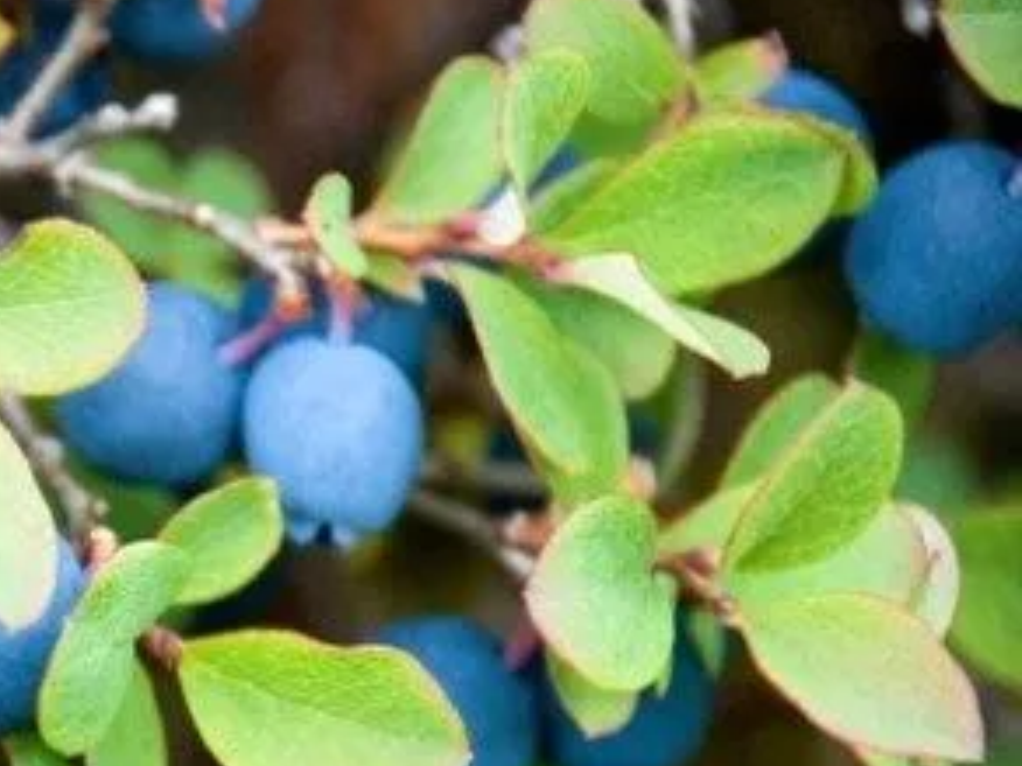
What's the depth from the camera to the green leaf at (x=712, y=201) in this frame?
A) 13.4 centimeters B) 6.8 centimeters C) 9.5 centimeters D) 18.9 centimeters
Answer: D
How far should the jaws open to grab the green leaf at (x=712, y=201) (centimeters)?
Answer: 0.7 centimeters.
